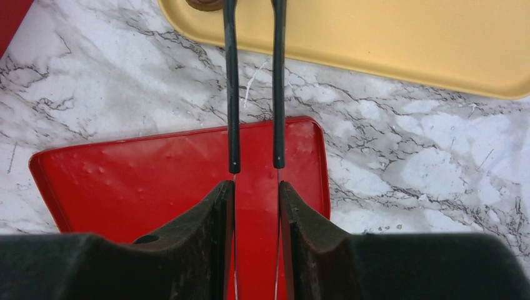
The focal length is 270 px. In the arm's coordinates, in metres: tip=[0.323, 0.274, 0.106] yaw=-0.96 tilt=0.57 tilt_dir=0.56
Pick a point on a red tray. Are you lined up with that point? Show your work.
Red tray: pixel (120, 185)
Where the gripper would land: (257, 142)
Offset right in the picture ≈ -0.125 m
Offset up in the picture ≈ -0.038 m
Picture right, in the arm's axes = (cos(yaw), sin(yaw)) = (cos(-0.96), sin(-0.96)) = (0.574, -0.819)
Picture up, in the arm's axes = (-sin(yaw), cos(yaw)) = (0.819, 0.574)
Move = offset right × picture right + offset up × picture up = -0.125 × (0.574, -0.819) + (-0.038) × (0.819, 0.574) = (-0.103, 0.081) m
Target = tip + move = (0.323, 0.274) + (-0.103, 0.081) = (0.220, 0.355) m
Distance to move = √((-0.103)² + 0.081²) = 0.131 m
Lined up (within 0.02 m)? 0.131 ≥ 0.02, so no
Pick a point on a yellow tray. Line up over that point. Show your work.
Yellow tray: pixel (449, 44)
Where the gripper would land: (257, 142)
Offset right in the picture ≈ 0.151 m
Offset up in the picture ≈ 0.078 m
Picture right, in the arm's axes = (cos(yaw), sin(yaw)) = (cos(-0.96), sin(-0.96)) = (0.574, -0.819)
Picture up, in the arm's axes = (-sin(yaw), cos(yaw)) = (0.819, 0.574)
Move = offset right × picture right + offset up × picture up = 0.151 × (0.574, -0.819) + 0.078 × (0.819, 0.574) = (0.151, -0.079) m
Target = tip + move = (0.323, 0.274) + (0.151, -0.079) = (0.474, 0.195) m
Distance to move = √(0.151² + (-0.079)²) = 0.170 m
Lined up before the move (within 0.02 m)? 0.170 ≥ 0.02, so no
